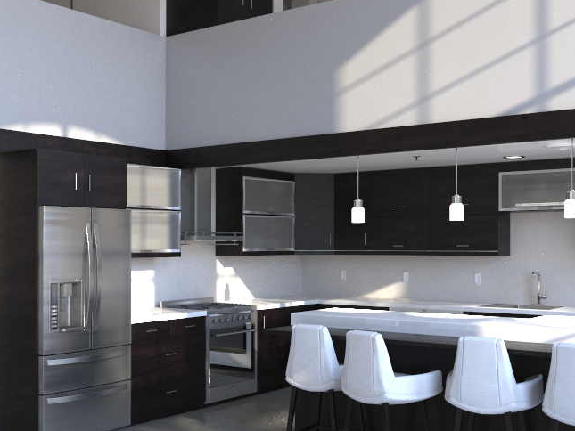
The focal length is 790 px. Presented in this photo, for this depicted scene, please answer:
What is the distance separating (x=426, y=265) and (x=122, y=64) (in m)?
3.80

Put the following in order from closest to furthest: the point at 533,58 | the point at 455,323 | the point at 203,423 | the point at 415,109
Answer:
1. the point at 455,323
2. the point at 533,58
3. the point at 415,109
4. the point at 203,423

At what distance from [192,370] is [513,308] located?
2999mm

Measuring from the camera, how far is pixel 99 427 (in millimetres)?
6036

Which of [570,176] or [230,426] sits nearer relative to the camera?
[230,426]

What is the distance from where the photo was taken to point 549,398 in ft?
14.2

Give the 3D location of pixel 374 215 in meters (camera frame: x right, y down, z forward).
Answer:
(0.94, 0.01, 8.55)

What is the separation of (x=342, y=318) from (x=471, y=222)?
8.80 feet

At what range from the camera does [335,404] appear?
5.75 metres

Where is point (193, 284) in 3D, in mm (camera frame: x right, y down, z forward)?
(-945, 697, 7953)

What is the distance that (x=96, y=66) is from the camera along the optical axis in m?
6.98

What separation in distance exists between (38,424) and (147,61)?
3513mm

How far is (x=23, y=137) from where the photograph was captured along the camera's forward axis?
20.7 ft

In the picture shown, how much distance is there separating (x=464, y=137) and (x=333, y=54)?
1388 millimetres

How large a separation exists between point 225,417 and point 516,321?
8.76ft

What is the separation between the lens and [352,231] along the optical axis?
8.70 metres

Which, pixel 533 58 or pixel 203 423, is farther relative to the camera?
pixel 203 423

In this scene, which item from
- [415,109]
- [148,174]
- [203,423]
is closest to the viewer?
[415,109]

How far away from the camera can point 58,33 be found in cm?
666

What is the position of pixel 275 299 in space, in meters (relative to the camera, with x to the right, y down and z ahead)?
(-0.14, 0.91, 8.53)

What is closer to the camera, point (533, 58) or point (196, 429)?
point (533, 58)

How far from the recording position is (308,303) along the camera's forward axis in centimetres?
841

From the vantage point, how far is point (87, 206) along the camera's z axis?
20.0 feet
